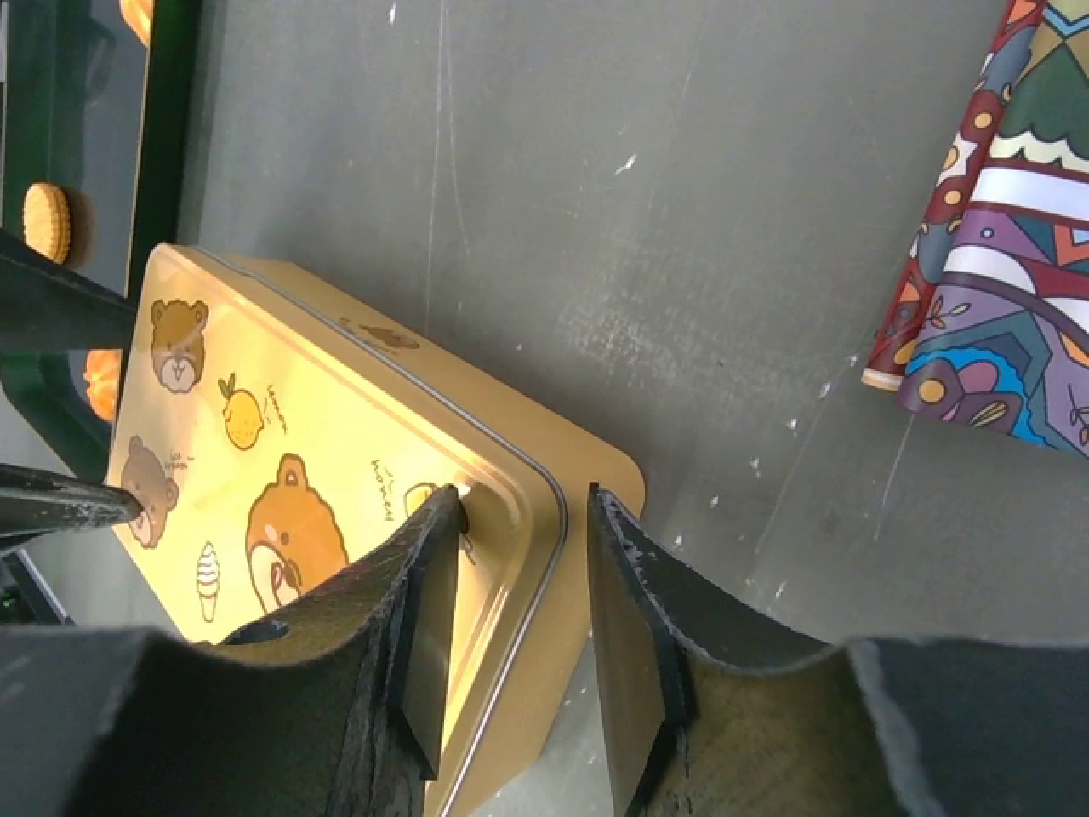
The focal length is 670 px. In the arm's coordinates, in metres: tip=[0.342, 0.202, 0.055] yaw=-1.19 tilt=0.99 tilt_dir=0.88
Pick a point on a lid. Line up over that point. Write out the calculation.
Lid: at (307, 460)
Going straight down, the gripper lands at: (527, 504)
Error right in the image: about -0.068 m
Error up in the image: about 0.005 m
Image right, in the arm's axes = (cos(yaw), sin(yaw)) = (cos(-1.19), sin(-1.19)) = (0.372, -0.928)
Image up, in the arm's axes = (-sin(yaw), cos(yaw)) = (0.928, 0.372)
Move = error right * image right + error up * image up = -0.068 * (0.372, -0.928) + 0.005 * (0.928, 0.372) = (-0.021, 0.065) m
Target = tip + move = (0.342, 0.202) + (-0.021, 0.065) = (0.321, 0.267) m
Distance to move = sqrt((-0.021)^2 + 0.065^2) = 0.068 m
Lined up to begin with (within 0.02 m)? 0.068 >= 0.02, so no
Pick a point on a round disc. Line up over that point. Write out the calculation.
Round disc: at (51, 220)
Going straight down, the gripper lands at: (527, 504)
Error right in the image: about -0.369 m
Error up in the image: about 0.117 m
Image right, in the arm's axes = (cos(yaw), sin(yaw)) = (cos(-1.19), sin(-1.19)) = (0.372, -0.928)
Image up, in the arm's axes = (-sin(yaw), cos(yaw)) = (0.928, 0.372)
Move = error right * image right + error up * image up = -0.369 * (0.372, -0.928) + 0.117 * (0.928, 0.372) = (-0.029, 0.386) m
Target = tip + move = (0.342, 0.202) + (-0.029, 0.386) = (0.313, 0.588) m
Distance to move = sqrt((-0.029)^2 + 0.386^2) = 0.387 m
Lined up to begin with (within 0.02 m)? 0.387 >= 0.02, so no
